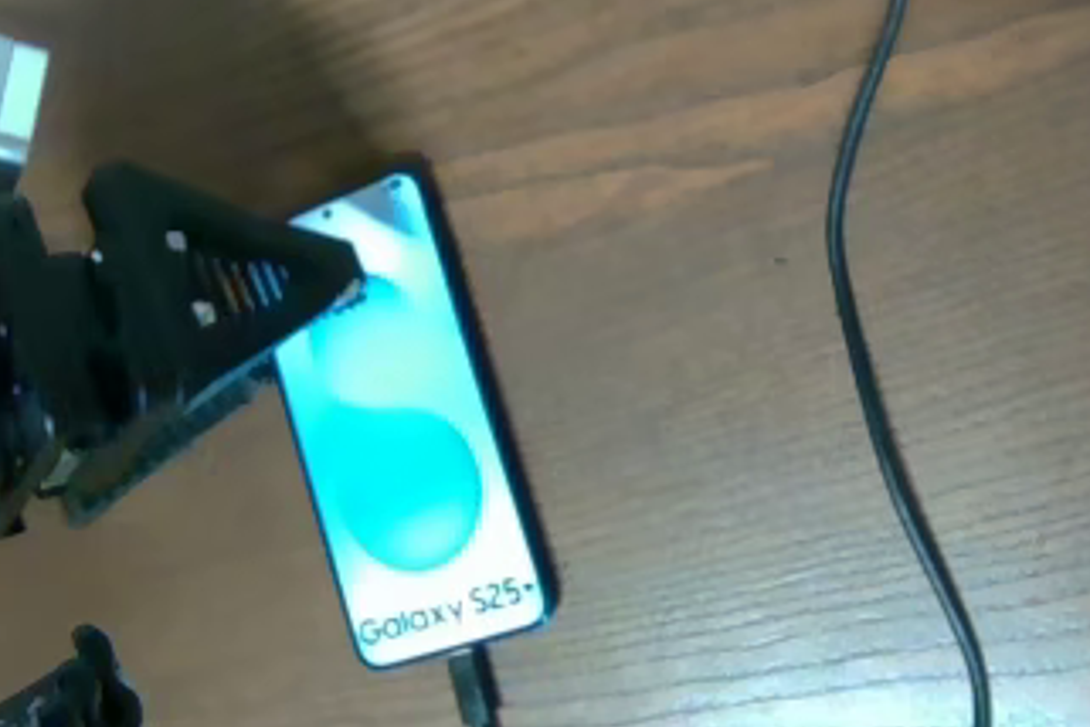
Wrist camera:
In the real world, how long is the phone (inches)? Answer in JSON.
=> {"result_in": 6.1}
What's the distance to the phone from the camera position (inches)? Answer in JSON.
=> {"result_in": 14.4}
